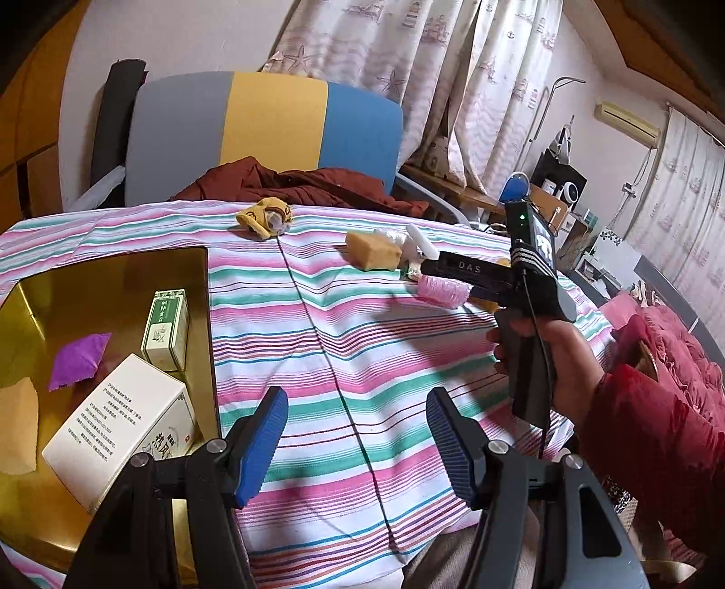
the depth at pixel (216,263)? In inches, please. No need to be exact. 12 in, roughly.
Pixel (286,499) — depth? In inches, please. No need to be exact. Close to 6 in.
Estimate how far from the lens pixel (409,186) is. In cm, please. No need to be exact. Somewhere near 109 cm.
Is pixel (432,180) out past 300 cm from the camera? no
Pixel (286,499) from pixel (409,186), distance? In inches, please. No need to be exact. About 47 in, straight-line.
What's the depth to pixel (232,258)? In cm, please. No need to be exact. I'd estimate 31 cm.
